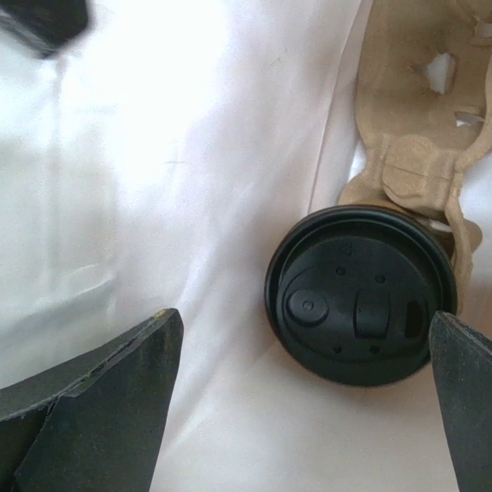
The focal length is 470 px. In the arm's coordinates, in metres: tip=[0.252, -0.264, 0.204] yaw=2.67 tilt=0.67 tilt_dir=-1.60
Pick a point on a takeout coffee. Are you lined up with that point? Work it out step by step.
Takeout coffee: at (361, 295)
Going straight down, the gripper lands at: (353, 273)
Error right in the picture ≈ 0.004 m
Error up in the picture ≈ -0.009 m
Picture right, in the arm's axes = (cos(yaw), sin(yaw)) = (cos(2.67), sin(2.67)) = (-0.891, 0.454)
Picture up, in the arm's axes = (-sin(yaw), cos(yaw)) = (-0.454, -0.891)
Move = error right × picture right + error up × picture up = 0.004 × (-0.891, 0.454) + (-0.009) × (-0.454, -0.891) = (0.001, 0.010) m
New position = tip + move = (0.252, -0.264) + (0.001, 0.010) = (0.253, -0.254) m
Length of the move = √(0.001² + 0.010²) = 0.010 m
Lined up (within 0.02 m)? 0.010 < 0.02, so yes
